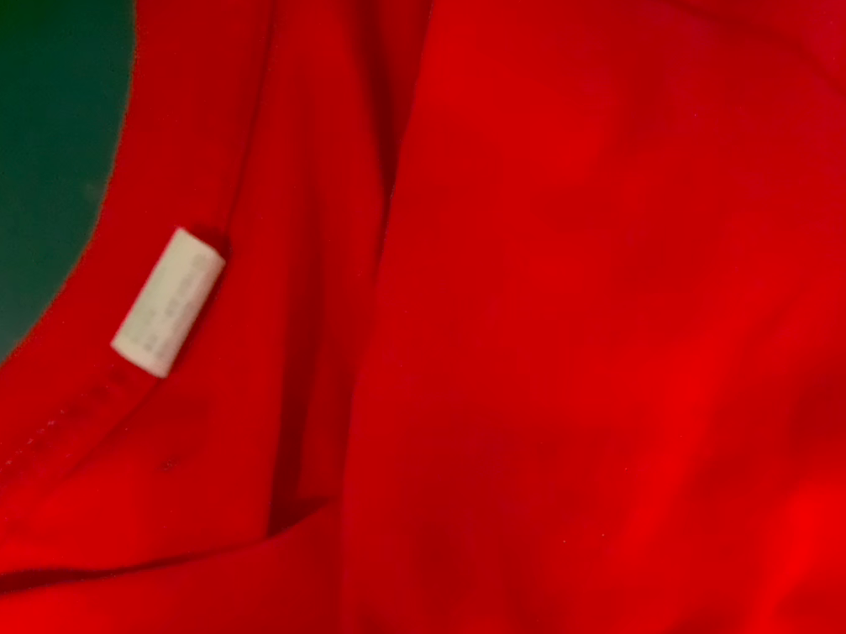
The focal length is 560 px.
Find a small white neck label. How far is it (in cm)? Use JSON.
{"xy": [157, 324], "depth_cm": 10.7}
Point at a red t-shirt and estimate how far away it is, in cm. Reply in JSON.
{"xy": [673, 411], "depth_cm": 10.7}
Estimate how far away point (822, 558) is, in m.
0.107
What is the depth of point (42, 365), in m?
0.111
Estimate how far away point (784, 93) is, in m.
0.097
